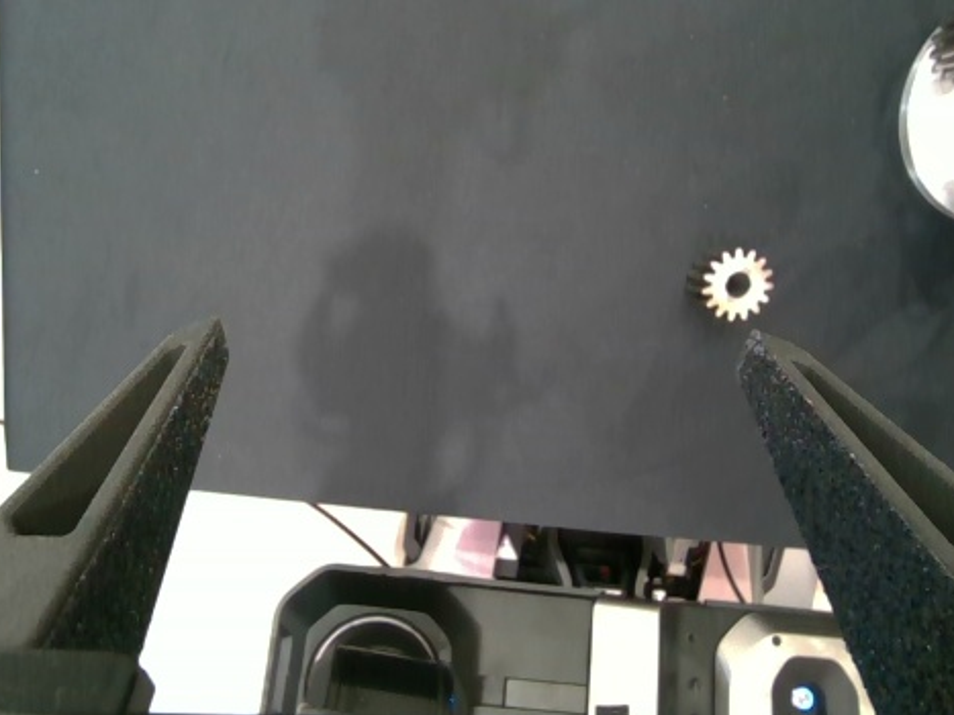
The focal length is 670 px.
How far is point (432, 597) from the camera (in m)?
0.488
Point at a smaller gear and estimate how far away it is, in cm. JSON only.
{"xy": [730, 282], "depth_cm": 39.7}
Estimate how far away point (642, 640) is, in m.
0.497
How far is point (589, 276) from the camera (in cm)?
40.7
